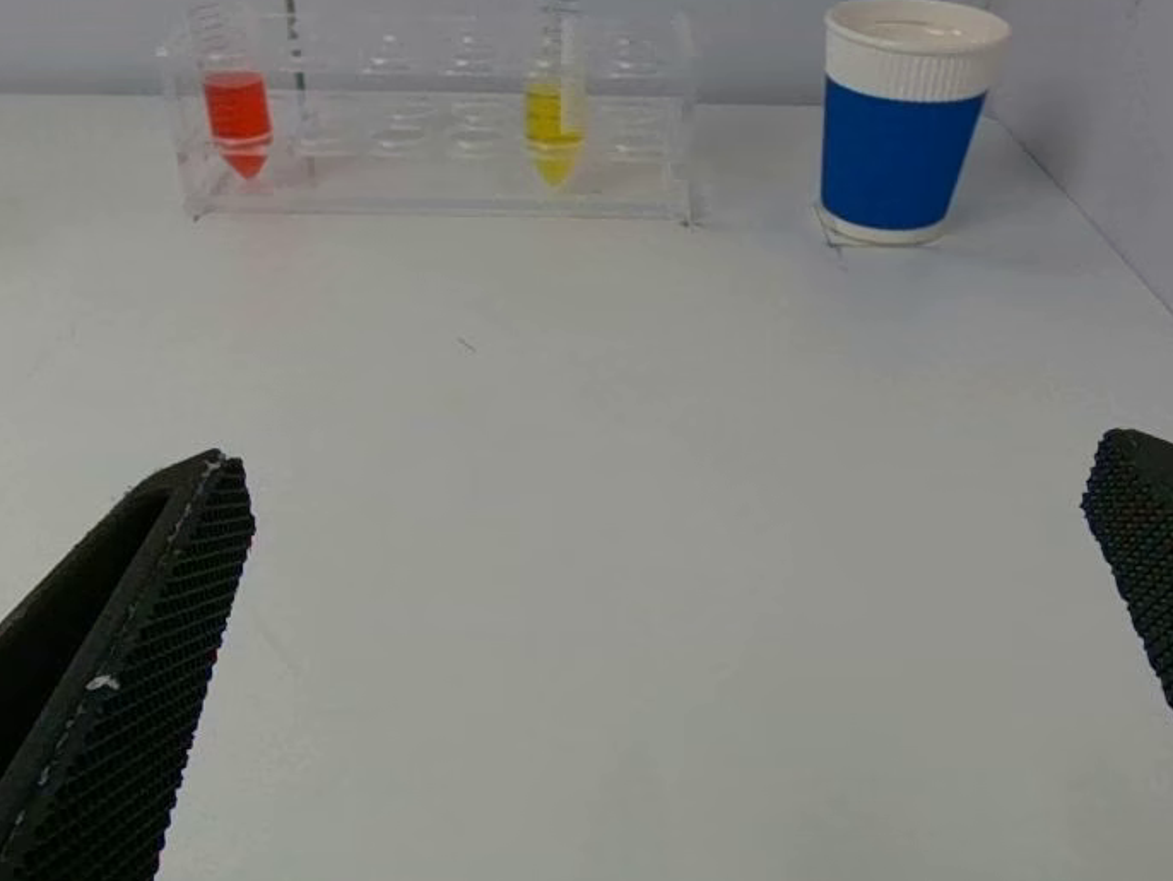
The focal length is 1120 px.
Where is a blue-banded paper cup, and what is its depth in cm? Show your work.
Location: (912, 48)
Endpoints: (823, 117), (975, 123)
Span in pixels = √((975 - 823)² + (123 - 117)²) = 152 px
Real span ≈ 6.4 cm
Distance = focal length · real span / span in pixels = 1120 · 6.4 / 152 = 47.2 cm
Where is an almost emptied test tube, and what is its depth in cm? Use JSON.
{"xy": [236, 100], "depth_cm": 49.9}
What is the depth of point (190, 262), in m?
0.48
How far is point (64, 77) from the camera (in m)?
0.66
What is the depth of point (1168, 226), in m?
0.47
